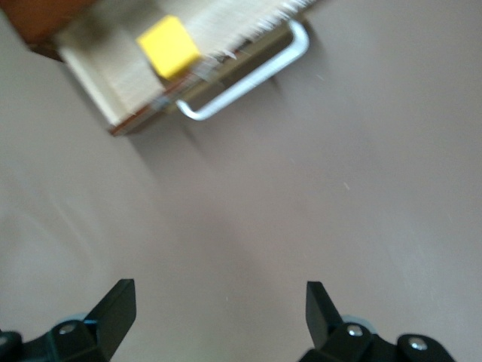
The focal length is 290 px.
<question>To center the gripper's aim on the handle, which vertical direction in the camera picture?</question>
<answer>Up</answer>
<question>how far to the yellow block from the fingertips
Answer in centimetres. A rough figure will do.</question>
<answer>Approximately 27 cm</answer>
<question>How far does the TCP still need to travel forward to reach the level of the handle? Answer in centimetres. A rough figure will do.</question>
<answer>Approximately 19 cm</answer>
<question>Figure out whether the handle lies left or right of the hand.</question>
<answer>Right</answer>
